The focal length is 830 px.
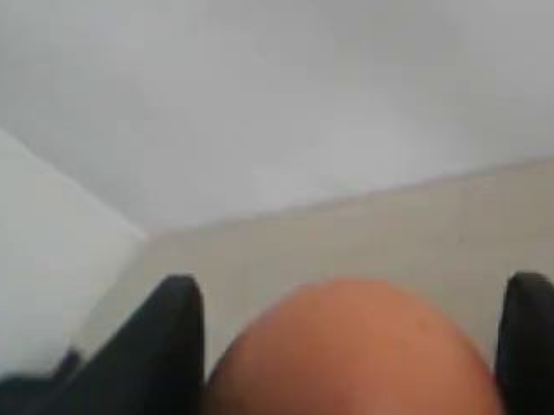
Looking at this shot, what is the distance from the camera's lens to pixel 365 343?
0.317ft

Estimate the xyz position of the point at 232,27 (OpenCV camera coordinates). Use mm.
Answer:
(-29, -116, 538)

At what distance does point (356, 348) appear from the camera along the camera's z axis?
0.096m

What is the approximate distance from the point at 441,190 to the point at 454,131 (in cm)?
6.1

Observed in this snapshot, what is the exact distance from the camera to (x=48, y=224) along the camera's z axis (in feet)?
3.493

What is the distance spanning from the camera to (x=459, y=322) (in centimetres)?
43.3

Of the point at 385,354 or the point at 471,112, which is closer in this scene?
the point at 385,354

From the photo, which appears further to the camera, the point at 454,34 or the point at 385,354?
the point at 454,34

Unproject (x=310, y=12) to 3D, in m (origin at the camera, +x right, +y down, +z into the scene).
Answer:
(0.019, -0.112, 0.474)

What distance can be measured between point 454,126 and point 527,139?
48mm

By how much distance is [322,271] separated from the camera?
2.033ft

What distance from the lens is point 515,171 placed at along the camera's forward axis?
48.5 centimetres

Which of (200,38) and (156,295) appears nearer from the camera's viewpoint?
(156,295)

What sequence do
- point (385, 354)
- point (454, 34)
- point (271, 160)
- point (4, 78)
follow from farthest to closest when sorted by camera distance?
point (4, 78), point (271, 160), point (454, 34), point (385, 354)

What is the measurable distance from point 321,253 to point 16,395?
0.481m

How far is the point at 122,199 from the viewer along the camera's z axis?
1034mm

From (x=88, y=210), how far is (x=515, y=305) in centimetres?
101.0

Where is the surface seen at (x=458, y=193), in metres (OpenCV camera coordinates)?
(0.115, -0.008, 0.525)

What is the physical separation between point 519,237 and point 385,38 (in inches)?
5.18

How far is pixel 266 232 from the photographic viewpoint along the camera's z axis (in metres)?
0.779

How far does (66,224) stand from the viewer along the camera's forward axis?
3.529 ft

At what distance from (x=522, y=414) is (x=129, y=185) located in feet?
2.896

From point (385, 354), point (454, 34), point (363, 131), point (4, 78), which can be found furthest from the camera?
point (4, 78)
